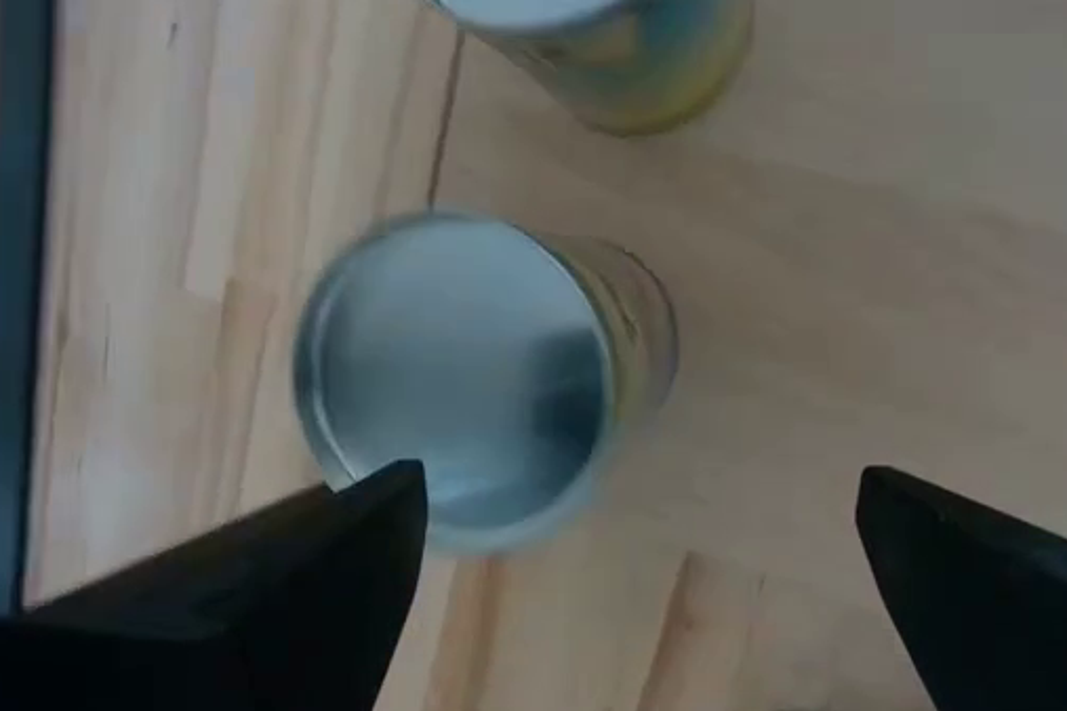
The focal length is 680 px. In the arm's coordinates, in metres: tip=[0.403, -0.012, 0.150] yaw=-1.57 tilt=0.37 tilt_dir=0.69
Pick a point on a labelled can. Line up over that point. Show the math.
Labelled can: pixel (636, 59)
Where the gripper would land: (713, 422)
Error right in the image ≈ -0.011 m
Error up in the image ≈ 0.086 m
Image right, in the arm's axes = (cos(yaw), sin(yaw)) = (cos(-1.57), sin(-1.57)) = (0.001, -1.000)
Image up, in the arm's axes = (-sin(yaw), cos(yaw)) = (1.000, 0.001)
Move = error right * image right + error up * image up = -0.011 * (0.001, -1.000) + 0.086 * (1.000, 0.001) = (0.086, 0.011) m
Goal = tip + move = (0.403, -0.012) + (0.086, 0.011) = (0.489, -0.001) m
Length of the move = sqrt(0.086^2 + 0.011^2) = 0.087 m
Lined up before moving (within 0.02 m)? 0.087 >= 0.02, so no
